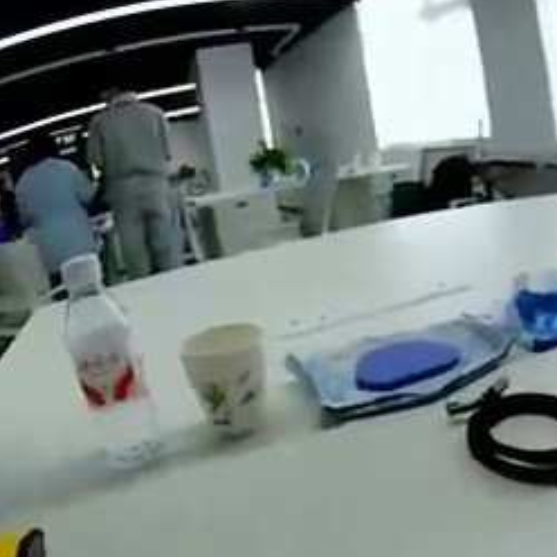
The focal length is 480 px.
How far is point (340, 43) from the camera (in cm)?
456.1
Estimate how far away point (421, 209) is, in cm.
282.0
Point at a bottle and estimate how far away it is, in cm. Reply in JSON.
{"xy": [97, 326], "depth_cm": 33.8}
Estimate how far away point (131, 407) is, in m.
0.357
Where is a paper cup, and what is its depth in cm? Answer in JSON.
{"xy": [221, 360], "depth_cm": 36.8}
